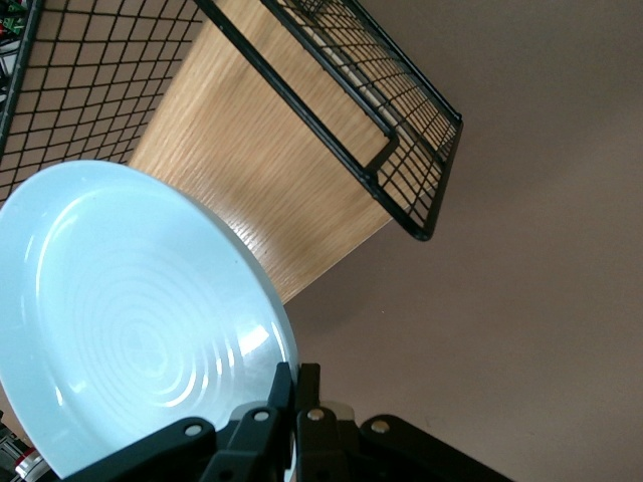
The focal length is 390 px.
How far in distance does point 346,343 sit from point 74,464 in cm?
35.6

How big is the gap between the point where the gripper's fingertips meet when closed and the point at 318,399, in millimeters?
34

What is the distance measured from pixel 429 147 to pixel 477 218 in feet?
0.597

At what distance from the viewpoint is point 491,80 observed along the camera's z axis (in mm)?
318

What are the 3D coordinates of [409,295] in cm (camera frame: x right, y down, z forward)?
(9.6, 6.0, 43.7)

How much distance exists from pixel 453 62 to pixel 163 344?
30.5 cm

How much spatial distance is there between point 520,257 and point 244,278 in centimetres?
31.2

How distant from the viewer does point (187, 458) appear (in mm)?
102

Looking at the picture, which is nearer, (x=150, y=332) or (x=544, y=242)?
(x=150, y=332)

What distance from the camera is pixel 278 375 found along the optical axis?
0.146 metres

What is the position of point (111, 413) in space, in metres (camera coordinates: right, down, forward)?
(-0.107, 0.086, 0.194)

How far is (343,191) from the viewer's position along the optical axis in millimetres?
231

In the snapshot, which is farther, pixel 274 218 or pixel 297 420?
pixel 274 218

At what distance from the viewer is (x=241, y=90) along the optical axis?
224mm

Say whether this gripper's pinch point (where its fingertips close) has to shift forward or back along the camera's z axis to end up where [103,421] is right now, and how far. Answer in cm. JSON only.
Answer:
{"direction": "forward", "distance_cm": 3.1}

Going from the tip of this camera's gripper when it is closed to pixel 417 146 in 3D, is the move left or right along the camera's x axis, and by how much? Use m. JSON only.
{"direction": "right", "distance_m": 0.059}

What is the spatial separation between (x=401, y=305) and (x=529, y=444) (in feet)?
0.770

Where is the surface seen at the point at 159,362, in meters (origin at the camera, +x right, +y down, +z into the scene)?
(-0.077, 0.056, 0.180)

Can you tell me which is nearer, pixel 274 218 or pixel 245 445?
pixel 245 445

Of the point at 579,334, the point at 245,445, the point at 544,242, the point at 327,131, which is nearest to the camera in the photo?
the point at 245,445

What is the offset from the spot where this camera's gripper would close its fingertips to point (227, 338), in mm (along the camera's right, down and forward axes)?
(-30, -19, -2)

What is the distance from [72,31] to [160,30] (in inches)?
1.99

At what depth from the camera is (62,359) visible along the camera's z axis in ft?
0.646

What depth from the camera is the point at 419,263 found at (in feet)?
1.364

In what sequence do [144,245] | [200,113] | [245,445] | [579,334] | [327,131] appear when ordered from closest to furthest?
[245,445]
[327,131]
[144,245]
[200,113]
[579,334]

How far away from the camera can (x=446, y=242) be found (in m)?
0.393

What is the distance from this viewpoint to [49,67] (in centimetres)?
16.8
